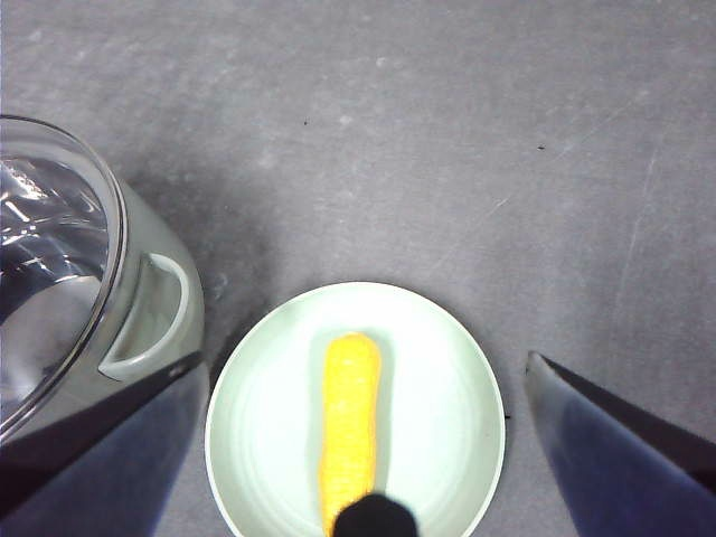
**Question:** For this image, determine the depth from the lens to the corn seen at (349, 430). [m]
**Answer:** I'd estimate 0.324 m.

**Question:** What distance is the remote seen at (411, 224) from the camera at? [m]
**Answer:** This image doesn't seem to have a remote in it.

